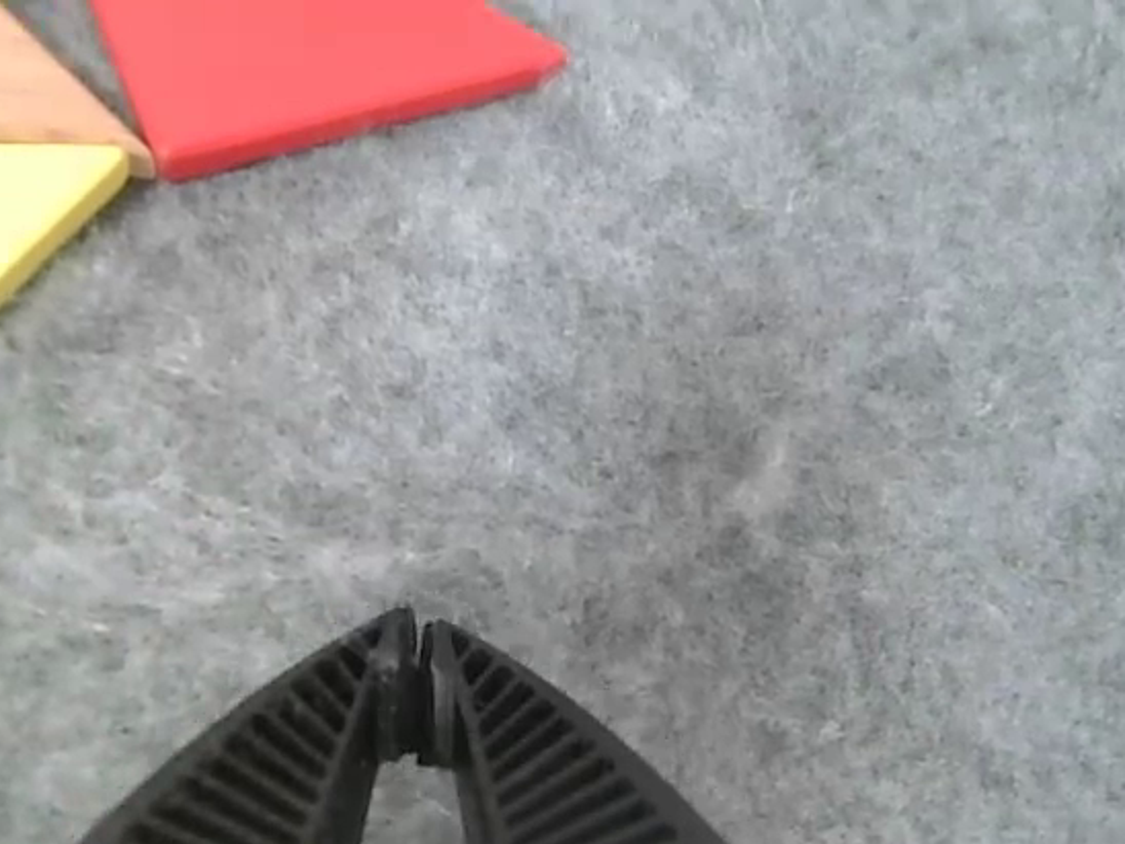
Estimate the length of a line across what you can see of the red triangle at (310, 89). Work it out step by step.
Real size ~ 6.2 cm
Edges: (126, 89), (522, 89)
Size in the image = 522 - 126 = 396 px
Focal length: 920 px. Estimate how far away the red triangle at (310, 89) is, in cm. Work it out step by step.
Depth = focal length * real size / size in the image = 920 * 6.2 / 396 = 14.4 cm
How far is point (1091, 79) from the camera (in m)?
0.195
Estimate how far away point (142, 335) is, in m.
0.136
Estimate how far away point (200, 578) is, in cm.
13.4
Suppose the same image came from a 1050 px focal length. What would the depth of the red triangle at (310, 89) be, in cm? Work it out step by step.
Depth = focal length * real size / size in the image = 1050 * 6.2 / 396 = 16.4 cm
